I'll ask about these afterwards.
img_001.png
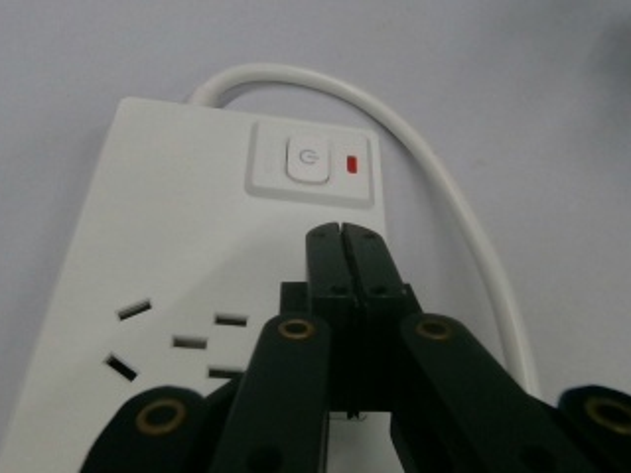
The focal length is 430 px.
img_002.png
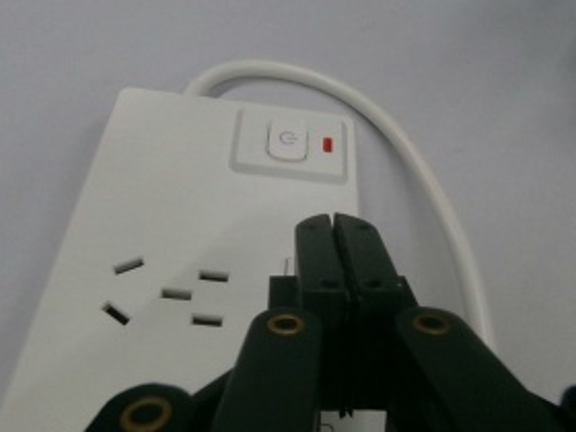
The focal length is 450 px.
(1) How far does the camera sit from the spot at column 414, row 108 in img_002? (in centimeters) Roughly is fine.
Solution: 21cm
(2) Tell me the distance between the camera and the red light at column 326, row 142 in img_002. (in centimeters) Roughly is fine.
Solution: 15cm
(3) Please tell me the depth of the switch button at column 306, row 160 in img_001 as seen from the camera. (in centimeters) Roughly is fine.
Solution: 13cm
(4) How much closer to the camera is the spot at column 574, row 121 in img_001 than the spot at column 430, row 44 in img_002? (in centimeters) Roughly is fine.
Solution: 3cm
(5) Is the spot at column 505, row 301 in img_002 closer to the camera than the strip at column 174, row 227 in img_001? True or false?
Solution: False
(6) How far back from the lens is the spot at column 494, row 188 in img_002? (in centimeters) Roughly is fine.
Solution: 19cm
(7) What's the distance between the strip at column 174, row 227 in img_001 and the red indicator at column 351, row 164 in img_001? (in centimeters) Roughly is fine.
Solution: 6cm
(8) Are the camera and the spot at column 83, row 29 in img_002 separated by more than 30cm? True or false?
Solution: False
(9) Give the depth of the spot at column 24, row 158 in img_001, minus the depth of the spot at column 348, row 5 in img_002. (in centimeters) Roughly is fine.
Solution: -10cm
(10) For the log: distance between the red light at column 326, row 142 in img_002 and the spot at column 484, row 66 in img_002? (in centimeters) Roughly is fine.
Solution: 13cm
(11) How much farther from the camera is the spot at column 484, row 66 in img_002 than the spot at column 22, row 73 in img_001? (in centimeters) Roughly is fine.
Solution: 7cm
